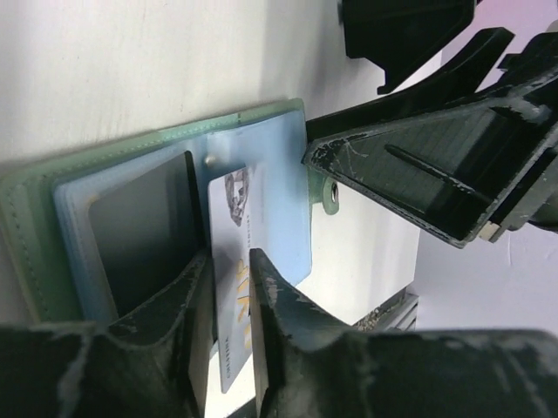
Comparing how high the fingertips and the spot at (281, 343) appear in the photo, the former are higher.
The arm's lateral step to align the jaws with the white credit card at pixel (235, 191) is 0.2 cm to the right.
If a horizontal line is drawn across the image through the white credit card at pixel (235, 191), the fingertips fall below it.
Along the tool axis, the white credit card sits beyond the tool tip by 1.7 cm.
